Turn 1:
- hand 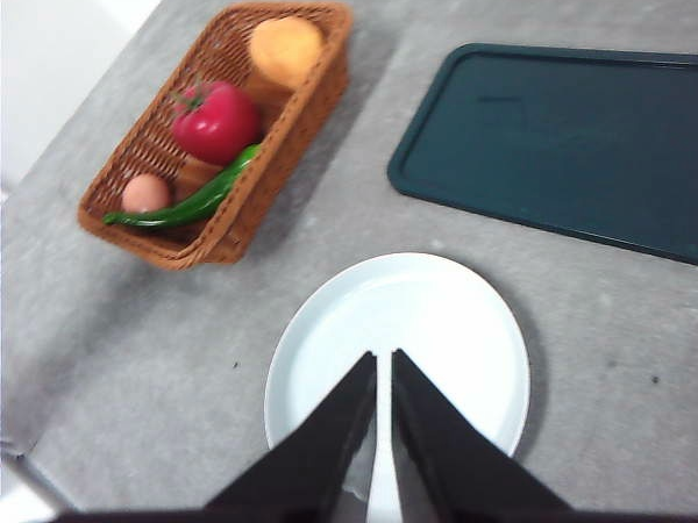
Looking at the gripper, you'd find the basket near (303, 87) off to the left in this shot.
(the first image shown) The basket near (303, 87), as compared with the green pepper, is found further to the right in the image.
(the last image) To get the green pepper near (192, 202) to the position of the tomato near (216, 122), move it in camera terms 18 mm to the right, 74 mm up and 11 mm forward.
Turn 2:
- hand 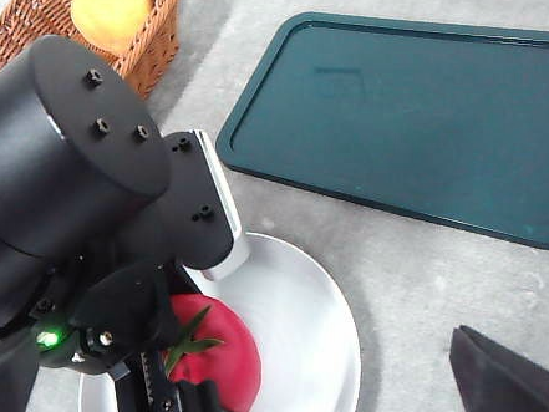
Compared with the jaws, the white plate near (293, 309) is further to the right in the image.
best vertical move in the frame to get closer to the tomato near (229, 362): down
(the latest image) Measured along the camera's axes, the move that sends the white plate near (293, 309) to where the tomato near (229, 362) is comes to 39 mm to the left, 15 mm down and 70 mm back.
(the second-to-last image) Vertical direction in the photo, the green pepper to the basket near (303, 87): up.
